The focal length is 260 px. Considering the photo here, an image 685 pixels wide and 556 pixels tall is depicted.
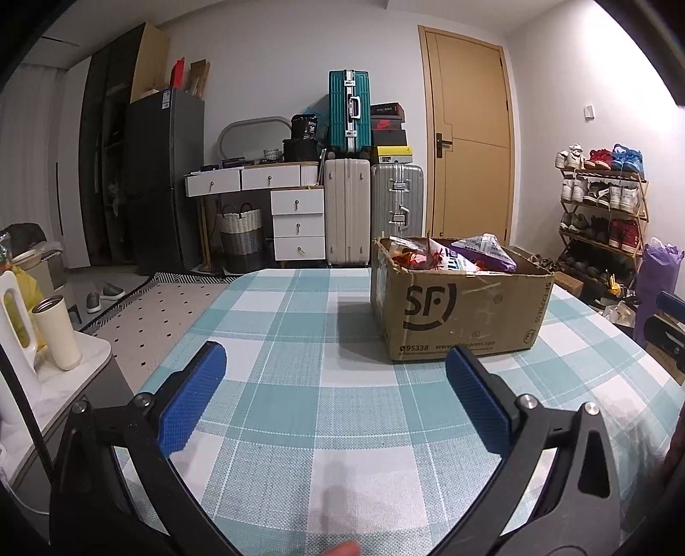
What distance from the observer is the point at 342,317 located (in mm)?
419

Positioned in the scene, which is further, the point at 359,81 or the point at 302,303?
the point at 359,81

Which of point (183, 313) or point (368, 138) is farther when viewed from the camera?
point (368, 138)

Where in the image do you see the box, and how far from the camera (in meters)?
(460, 308), 0.273 meters

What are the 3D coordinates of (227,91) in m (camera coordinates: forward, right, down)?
(2.055, -1.093, -1.799)

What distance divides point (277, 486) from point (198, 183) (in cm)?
216.7

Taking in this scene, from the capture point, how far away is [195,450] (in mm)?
173

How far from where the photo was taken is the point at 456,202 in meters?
2.52

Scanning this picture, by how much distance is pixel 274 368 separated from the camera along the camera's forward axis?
0.30 meters

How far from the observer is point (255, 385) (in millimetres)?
269

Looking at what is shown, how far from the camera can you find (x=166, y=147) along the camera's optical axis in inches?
67.09

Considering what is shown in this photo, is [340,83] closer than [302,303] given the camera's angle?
No

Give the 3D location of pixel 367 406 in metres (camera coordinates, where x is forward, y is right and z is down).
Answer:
(0.242, 0.033, 0.140)

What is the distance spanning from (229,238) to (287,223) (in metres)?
0.50

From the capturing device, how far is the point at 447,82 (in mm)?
2071

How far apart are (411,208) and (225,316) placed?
1719 mm

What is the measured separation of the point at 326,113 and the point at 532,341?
8.164ft

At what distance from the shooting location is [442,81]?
207.2cm
